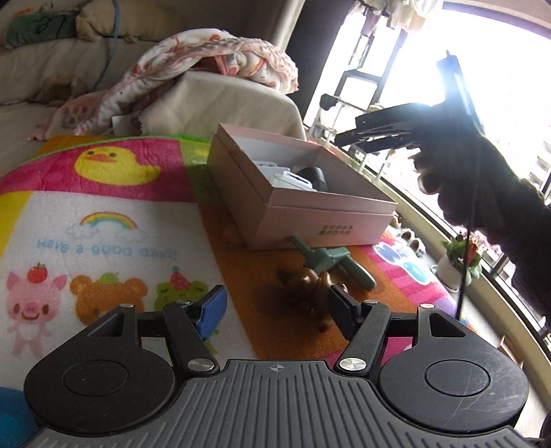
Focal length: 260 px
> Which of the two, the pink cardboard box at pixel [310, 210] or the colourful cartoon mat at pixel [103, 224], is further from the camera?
The pink cardboard box
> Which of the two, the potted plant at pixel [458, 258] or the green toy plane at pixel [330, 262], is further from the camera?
The potted plant
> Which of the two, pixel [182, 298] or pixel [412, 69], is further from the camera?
Pixel [412, 69]
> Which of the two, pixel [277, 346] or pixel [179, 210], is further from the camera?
Pixel [179, 210]
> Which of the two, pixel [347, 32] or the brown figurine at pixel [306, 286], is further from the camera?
Pixel [347, 32]
